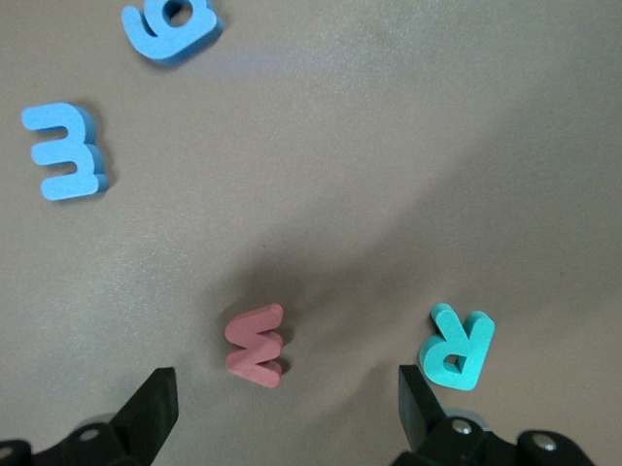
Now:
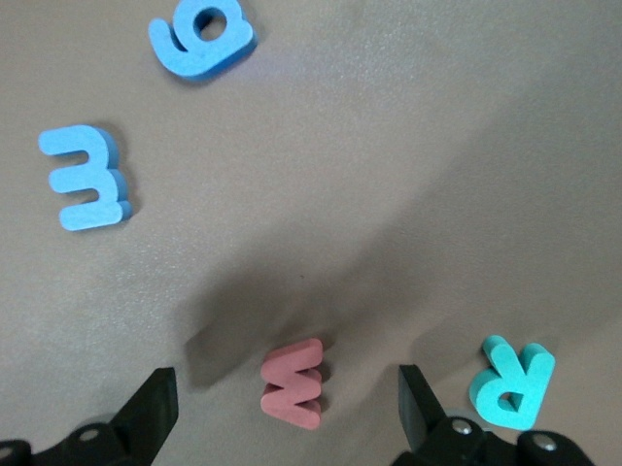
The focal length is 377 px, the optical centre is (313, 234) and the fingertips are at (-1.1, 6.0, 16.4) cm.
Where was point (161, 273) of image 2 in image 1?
[135, 241]
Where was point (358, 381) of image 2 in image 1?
[316, 344]
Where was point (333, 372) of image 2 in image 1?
[293, 335]
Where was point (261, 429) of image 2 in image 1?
[227, 387]
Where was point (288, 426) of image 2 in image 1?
[250, 384]
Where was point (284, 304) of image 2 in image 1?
[247, 271]
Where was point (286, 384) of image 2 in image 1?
[248, 345]
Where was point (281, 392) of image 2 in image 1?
[243, 352]
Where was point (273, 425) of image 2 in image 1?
[237, 383]
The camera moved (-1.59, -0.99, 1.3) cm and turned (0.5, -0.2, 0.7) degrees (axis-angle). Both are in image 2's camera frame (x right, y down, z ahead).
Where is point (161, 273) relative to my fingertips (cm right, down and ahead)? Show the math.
Same point in image 1: (135, 241)
Lens distortion: small
Without the rotation = (135, 241) rotated by (-0.5, 0.2, -0.7) degrees = (137, 246)
Disparity in y = 246 − 273 = -27 px
Pixels from centre = 246 − 234 = 12 px
Depth = (focal length × move down − pixels from centre × move ahead) ÷ disparity = (377 × (-0.99) − 12 × 1.3) ÷ (-27) = (-373.23 − 15.6) ÷ (-27) = -388.83 ÷ (-27) = 14.4 cm
Right of the camera = (x − centre x) × depth ÷ focal length = (161 − 313) × 14.4 ÷ 377 = -5.8 cm
Down from the camera = (y − centre y) × depth ÷ focal length = (273 − 234) × 14.4 ÷ 377 = 1.5 cm
Offset = (right, down, depth) − fingertips = (-5.8, 1.5, 14.4) − (-1.1, 6.0, 16.4) = (-4.7, -4.5, -2.0) cm
If I closed now, would that point be between the fingertips? no
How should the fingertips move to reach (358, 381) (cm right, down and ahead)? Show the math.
Same point in image 1: (316, 344)
Lens distortion: small
Without the rotation = (316, 344) rotated by (-0.5, 0.2, -0.7) degrees = (319, 348)
Disparity in x = 319 − 358 = -39 px
Pixels from centre = 319 − 313 = 6 px
Depth = (focal length × move right − pixels from centre × move ahead) ÷ disparity = (377 × (-1.59) − 6 × 1.3) ÷ (-39) = (-599.43 − 7.8) ÷ (-39) = -607.23 ÷ (-39) = 15.6 cm
Right of the camera = (x − centre x) × depth ÷ focal length = (358 − 313) × 15.6 ÷ 377 = 1.9 cm
Down from the camera = (y − centre y) × depth ÷ focal length = (381 − 234) × 15.6 ÷ 377 = 6.1 cm
Offset = (right, down, depth) − fingertips = (1.9, 6.1, 15.6) − (-1.1, 6.0, 16.4) = (3.0, 0.1, -0.8) cm
If I closed now, would that point be between the fingertips? maybe
